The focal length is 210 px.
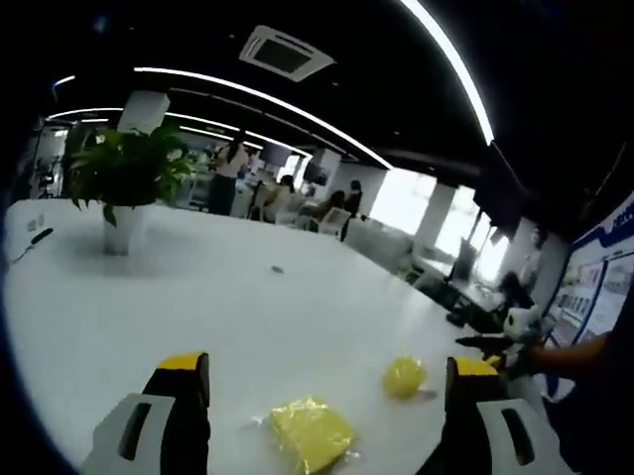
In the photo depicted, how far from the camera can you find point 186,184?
102.88 inches

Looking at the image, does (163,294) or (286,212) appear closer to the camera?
(163,294)

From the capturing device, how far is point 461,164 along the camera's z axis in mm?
3163

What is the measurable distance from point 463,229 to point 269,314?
4539 mm

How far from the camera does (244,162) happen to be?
2.639 m

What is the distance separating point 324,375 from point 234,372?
0.147m

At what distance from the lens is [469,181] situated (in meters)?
3.480

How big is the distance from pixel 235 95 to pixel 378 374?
17.550 ft

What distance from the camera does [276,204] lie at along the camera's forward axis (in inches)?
113.03

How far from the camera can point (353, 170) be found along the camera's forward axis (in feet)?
19.810

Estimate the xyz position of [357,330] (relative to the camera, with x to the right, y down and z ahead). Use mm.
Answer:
(94, 217, 451)

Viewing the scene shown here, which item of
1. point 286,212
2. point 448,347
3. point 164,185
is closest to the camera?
point 164,185

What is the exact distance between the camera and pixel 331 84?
2741 millimetres

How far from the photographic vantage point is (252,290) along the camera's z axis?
1.535 ft

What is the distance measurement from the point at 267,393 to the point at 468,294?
983 mm

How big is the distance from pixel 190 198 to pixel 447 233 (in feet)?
15.873

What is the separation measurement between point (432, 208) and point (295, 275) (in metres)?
4.575

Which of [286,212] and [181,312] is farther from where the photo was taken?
[286,212]

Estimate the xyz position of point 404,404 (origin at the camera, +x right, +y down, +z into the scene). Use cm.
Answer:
(14.8, 28.4, 25.4)

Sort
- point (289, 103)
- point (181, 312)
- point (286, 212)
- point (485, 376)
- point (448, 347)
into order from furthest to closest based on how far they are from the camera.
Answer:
point (289, 103) > point (286, 212) > point (448, 347) > point (181, 312) > point (485, 376)

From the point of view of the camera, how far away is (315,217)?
331.1 centimetres

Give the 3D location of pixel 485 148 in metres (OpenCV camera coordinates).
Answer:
(2.686, -1.548, 2.363)

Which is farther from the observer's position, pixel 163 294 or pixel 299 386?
pixel 163 294
